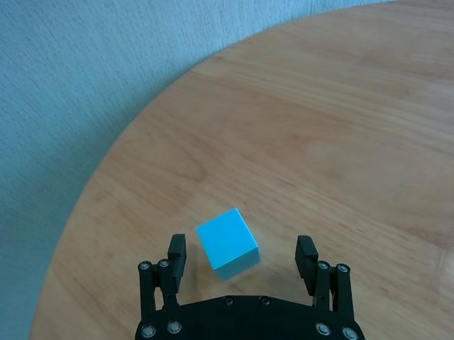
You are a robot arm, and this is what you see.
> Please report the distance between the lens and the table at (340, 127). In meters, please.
0.239 meters
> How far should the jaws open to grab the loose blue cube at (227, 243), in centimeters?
3.0 centimeters
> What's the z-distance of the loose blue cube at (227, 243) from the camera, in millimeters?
167 millimeters
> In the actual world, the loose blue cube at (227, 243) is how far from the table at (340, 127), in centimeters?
14.6 centimeters
